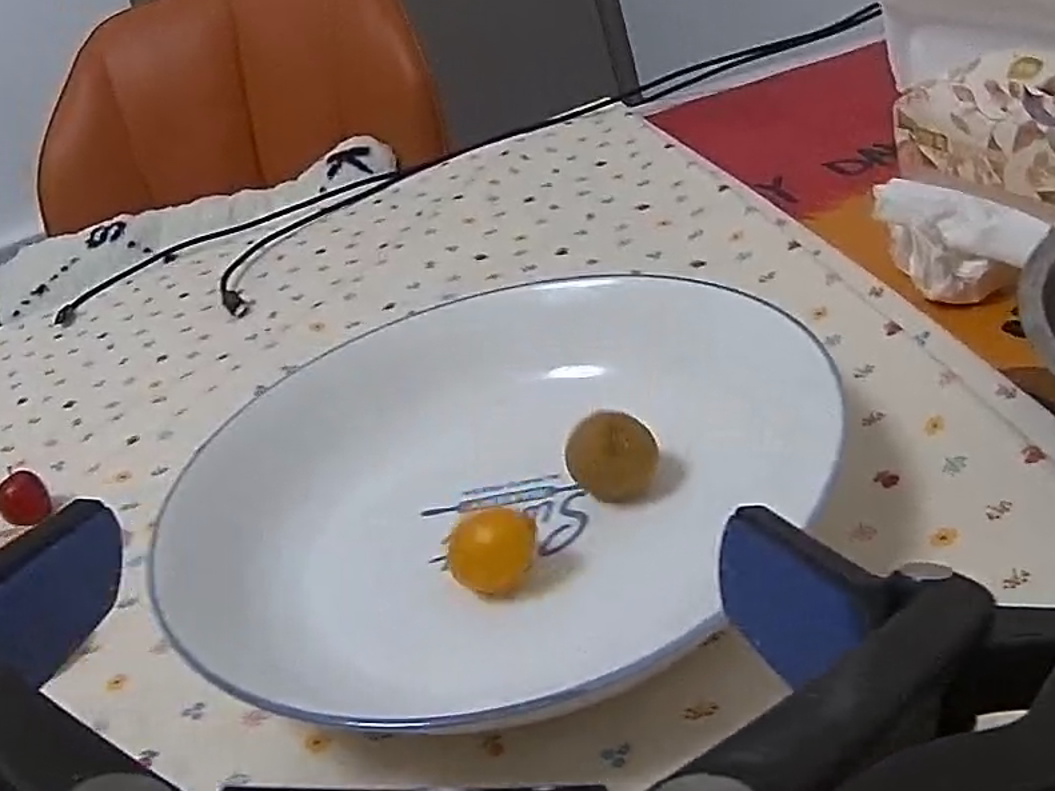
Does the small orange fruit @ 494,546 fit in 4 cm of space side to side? yes
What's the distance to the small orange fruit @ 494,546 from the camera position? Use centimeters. 27.0 cm
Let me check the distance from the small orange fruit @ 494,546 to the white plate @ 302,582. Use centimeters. 7.0 cm
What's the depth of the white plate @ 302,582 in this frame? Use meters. 0.303 m
